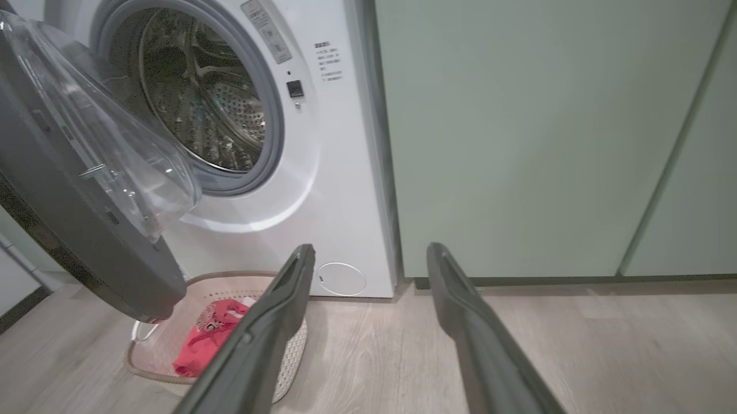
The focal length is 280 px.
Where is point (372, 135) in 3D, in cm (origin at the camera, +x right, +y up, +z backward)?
(0.4, 14.9, -43.9)

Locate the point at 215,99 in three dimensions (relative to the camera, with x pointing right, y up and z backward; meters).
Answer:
(-0.456, 0.389, -0.821)

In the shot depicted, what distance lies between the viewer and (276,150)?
0.487 metres

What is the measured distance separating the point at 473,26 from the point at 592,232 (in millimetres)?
401

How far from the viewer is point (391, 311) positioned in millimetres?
669

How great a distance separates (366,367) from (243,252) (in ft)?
1.196

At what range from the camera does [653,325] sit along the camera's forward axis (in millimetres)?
533

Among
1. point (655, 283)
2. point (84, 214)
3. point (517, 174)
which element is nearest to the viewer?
point (84, 214)

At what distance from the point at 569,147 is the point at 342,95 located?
343 millimetres

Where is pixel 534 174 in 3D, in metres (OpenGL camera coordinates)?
(0.261, 0.089, -0.443)

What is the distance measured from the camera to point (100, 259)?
0.978 feet

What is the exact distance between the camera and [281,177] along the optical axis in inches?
20.55

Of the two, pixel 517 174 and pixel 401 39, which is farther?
pixel 517 174

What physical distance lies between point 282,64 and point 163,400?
2.255ft

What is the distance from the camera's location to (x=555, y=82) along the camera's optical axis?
0.364 m

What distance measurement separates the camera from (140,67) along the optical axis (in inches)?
20.09

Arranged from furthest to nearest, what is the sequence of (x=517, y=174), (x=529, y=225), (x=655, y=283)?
(x=655, y=283)
(x=529, y=225)
(x=517, y=174)

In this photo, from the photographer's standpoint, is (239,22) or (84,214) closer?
(84,214)

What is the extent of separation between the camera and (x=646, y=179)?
1.387 feet

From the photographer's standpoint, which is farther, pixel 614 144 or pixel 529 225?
pixel 529 225

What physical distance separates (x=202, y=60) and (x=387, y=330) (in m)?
0.872

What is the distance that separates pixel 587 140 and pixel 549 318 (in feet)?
1.229

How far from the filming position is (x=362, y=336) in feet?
2.047
